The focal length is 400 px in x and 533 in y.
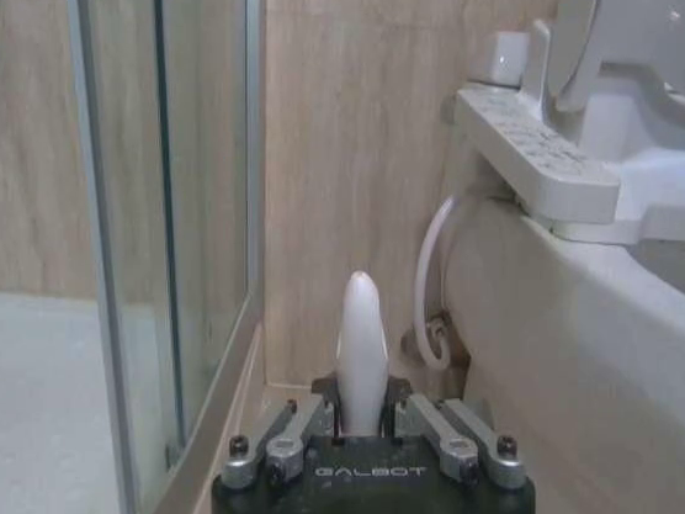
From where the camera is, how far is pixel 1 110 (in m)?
0.767

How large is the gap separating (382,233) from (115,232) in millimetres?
552

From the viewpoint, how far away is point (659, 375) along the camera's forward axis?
0.316m

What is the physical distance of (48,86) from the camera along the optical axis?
0.760 meters

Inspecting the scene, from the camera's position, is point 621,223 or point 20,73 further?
point 20,73

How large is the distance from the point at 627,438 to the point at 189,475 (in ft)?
1.550

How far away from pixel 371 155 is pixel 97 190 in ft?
1.763

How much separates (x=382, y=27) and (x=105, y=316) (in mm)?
592

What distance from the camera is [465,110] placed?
0.515 metres

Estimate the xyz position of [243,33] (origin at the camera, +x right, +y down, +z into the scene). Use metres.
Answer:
(-0.170, -0.285, 0.680)

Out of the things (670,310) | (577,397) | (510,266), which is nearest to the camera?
(670,310)

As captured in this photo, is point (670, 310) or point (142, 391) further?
point (142, 391)

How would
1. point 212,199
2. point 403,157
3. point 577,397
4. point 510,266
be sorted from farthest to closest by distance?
1. point 403,157
2. point 212,199
3. point 510,266
4. point 577,397

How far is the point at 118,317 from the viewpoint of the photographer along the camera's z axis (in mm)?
378

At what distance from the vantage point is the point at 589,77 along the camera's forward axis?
442 millimetres

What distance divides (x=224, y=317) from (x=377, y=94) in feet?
1.372

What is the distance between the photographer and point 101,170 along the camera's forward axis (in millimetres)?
342

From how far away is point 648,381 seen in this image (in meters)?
0.325

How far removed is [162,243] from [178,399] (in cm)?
14.4

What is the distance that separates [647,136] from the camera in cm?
47.0

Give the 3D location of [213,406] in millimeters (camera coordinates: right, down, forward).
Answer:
(-185, 159, 567)

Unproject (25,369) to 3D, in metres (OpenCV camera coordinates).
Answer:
(-0.570, 0.151, 0.713)

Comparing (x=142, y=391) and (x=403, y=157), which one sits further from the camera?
(x=403, y=157)
